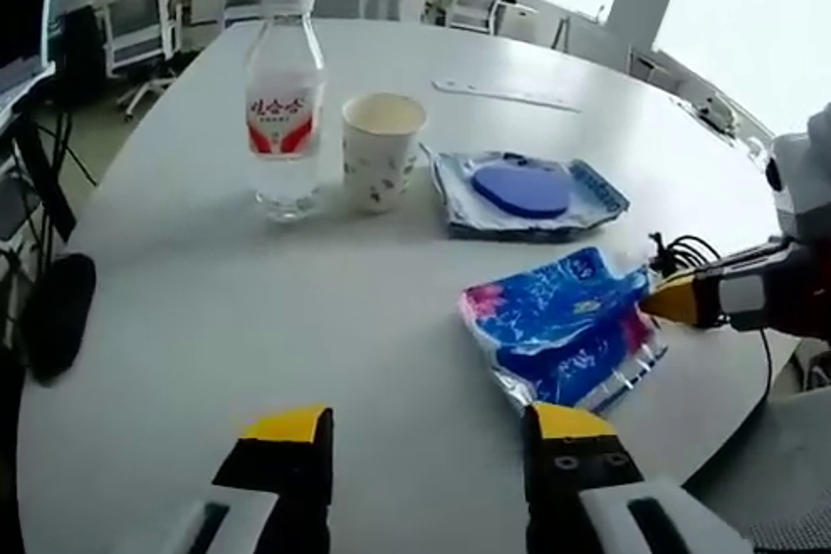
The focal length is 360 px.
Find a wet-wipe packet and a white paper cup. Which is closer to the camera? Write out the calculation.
Wet-wipe packet: pixel (561, 331), depth: about 20.1 cm
White paper cup: pixel (381, 123), depth: about 28.2 cm
Compare the depths: 20.1 < 28.2
Closer: wet-wipe packet
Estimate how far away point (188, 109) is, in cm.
36.7
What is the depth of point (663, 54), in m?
2.05
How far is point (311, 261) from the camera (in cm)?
24.3
